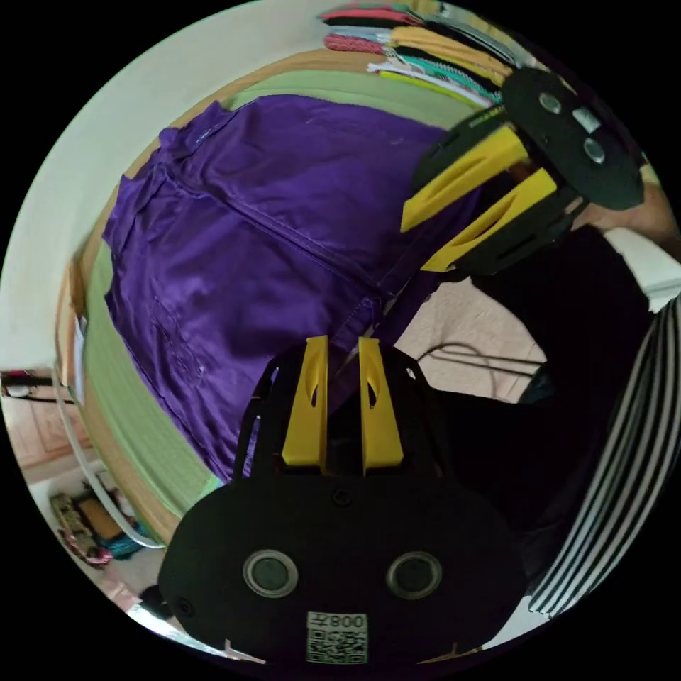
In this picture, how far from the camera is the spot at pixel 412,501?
About 45 mm

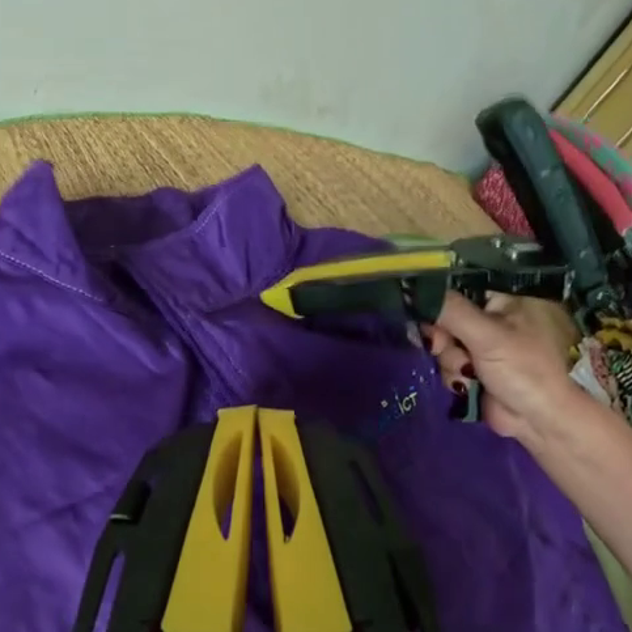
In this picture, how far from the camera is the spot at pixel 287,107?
About 707 mm

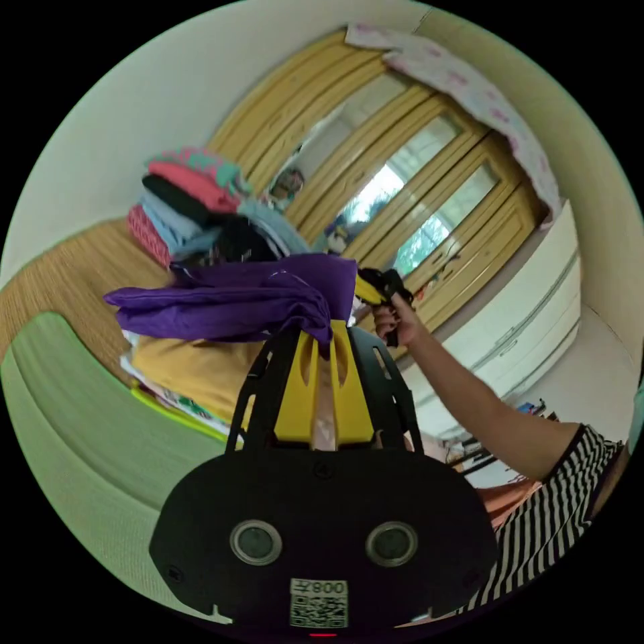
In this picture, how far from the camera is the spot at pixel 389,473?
About 45 mm

